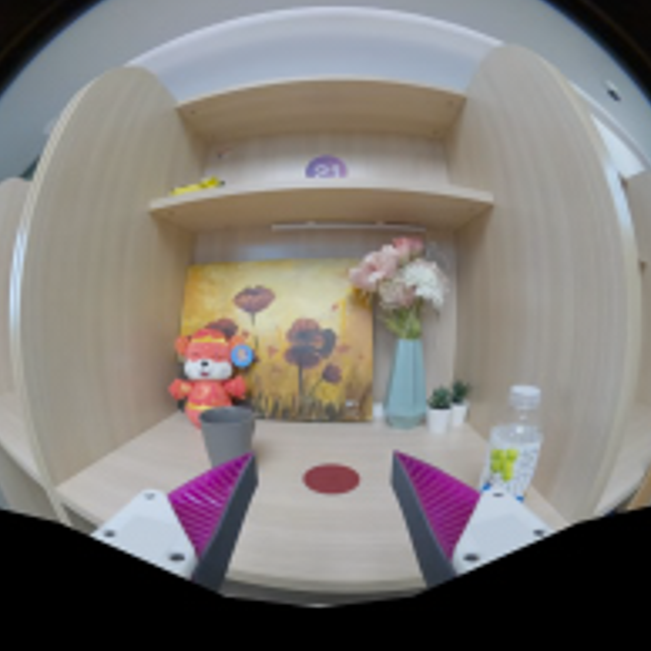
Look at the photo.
1. Range to the grey cup at <229, 434> in cm?
37.9 centimetres
2. What is the distance between the camera and the light blue vase at <407, 377> in cm?
60.4 centimetres
3. Farther one, the small potted plant at <447, 407> or the pale wooden tabletop at <330, 538>?
the small potted plant
4. What is the distance between the camera and the wooden shelf at <313, 203> in cm?
60.2 centimetres
5. What is the Euclidean distance between the pale wooden tabletop at <330, 538> and the spot at <266, 451> in cm?
26.7 centimetres
6. Tell me if the spot at <471, 223> is beyond 30 centimetres from the camera. True or false?
true
7. delta depth the spot at <337, 364> vs the spot at <548, 239> in cm?
35.5 centimetres
8. Is it the spot at <330, 585> or the spot at <105, 307> that's farther from the camera?
the spot at <105, 307>
